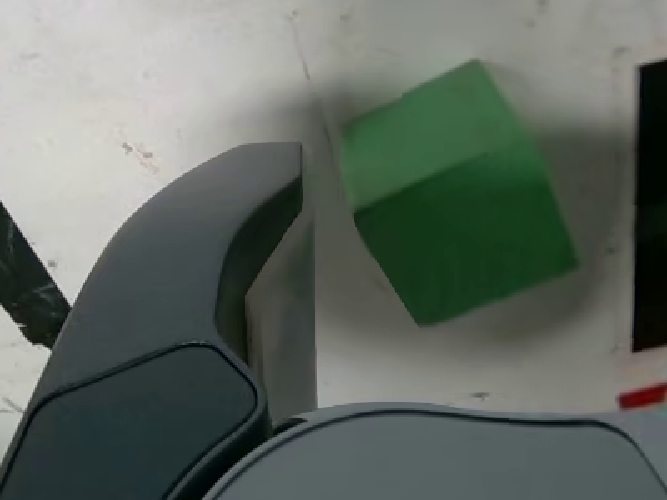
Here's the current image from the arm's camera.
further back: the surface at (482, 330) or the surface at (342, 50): the surface at (482, 330)
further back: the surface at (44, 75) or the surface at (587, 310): the surface at (587, 310)
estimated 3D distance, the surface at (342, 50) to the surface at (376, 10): 12 millimeters
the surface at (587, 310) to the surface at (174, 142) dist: 136 millimeters
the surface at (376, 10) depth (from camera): 147 millimeters
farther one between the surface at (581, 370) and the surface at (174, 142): the surface at (581, 370)
